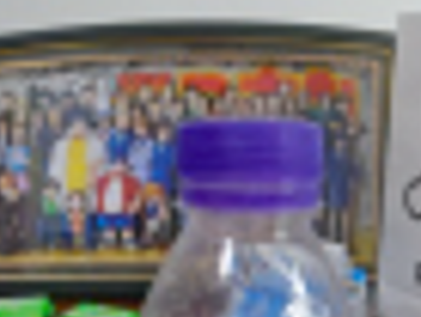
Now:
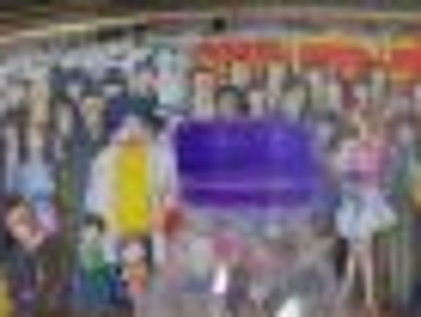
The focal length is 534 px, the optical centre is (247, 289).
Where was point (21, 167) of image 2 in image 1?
[7, 149]
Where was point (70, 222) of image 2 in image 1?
[37, 185]
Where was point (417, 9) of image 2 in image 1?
[263, 49]
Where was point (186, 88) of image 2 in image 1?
[111, 102]
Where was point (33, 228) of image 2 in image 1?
[13, 189]
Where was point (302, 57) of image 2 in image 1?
[184, 83]
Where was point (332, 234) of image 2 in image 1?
hidden
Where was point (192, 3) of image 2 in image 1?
[119, 48]
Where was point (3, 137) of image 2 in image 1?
out of view
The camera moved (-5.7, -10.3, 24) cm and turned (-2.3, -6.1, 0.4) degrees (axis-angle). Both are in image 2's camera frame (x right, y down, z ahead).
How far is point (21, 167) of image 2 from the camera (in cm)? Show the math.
In image 1: (7, 149)
Lens distortion: too large to triangulate
Estimated depth ≈ 40.3 cm
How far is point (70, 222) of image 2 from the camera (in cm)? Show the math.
In image 1: (37, 185)
Lens distortion: too large to triangulate
Estimated depth ≈ 41.0 cm
